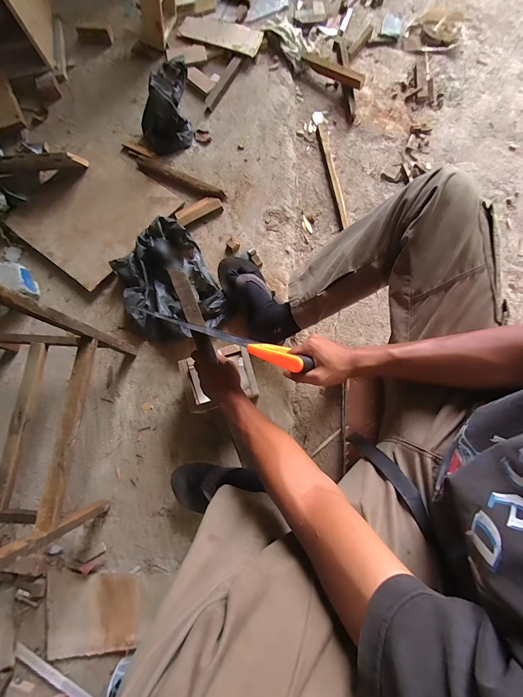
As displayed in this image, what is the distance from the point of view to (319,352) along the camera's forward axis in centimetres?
42.5

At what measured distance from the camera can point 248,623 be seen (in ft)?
0.742

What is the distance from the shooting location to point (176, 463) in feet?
2.295

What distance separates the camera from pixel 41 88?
2.964 feet

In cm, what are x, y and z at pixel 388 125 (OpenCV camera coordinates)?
(42.2, -74.2, 93.4)

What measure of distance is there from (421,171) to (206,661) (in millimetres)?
1188

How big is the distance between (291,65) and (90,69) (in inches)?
26.77

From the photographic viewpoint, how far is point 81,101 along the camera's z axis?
36.65 inches

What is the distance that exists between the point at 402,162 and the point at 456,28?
59.5cm

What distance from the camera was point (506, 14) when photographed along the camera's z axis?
3.375ft

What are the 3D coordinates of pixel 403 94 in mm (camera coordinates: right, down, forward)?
(484, -866, 956)

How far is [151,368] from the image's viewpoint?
0.741m

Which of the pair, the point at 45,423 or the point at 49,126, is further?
the point at 49,126

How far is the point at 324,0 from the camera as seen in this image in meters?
1.019

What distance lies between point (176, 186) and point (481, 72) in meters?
1.132

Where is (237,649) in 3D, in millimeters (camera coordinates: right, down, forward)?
(-18, 225, 209)

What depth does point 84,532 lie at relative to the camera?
66.4 centimetres

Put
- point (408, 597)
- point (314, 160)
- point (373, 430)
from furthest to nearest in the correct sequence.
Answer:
point (314, 160) → point (373, 430) → point (408, 597)

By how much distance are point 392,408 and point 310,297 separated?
0.271 metres

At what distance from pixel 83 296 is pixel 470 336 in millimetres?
890

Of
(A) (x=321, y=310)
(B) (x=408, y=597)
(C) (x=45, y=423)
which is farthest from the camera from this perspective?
(C) (x=45, y=423)

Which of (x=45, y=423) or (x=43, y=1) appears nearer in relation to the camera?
(x=45, y=423)

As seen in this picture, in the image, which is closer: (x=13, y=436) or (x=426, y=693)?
(x=426, y=693)
